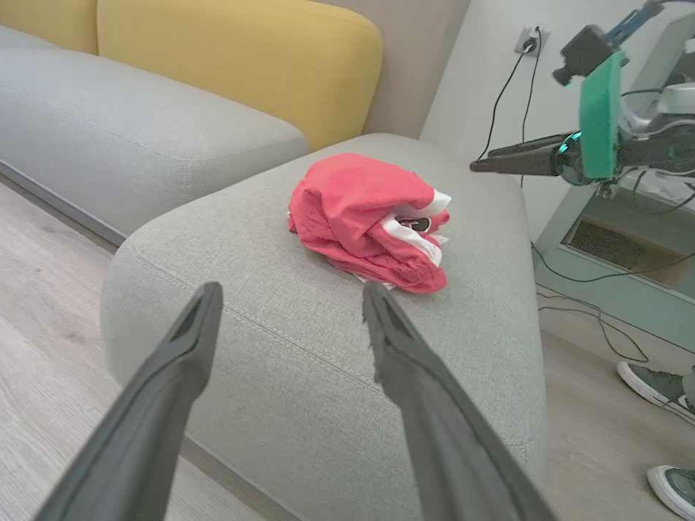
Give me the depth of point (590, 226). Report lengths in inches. Estimated at 52.2 in.
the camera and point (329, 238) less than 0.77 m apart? Yes
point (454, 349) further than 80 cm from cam No
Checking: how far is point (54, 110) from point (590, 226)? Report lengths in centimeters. 166.7 cm or so.
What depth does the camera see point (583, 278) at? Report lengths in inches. Roughly 53.4 in from the viewpoint.
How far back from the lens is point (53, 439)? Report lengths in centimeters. That's 48.7 cm.
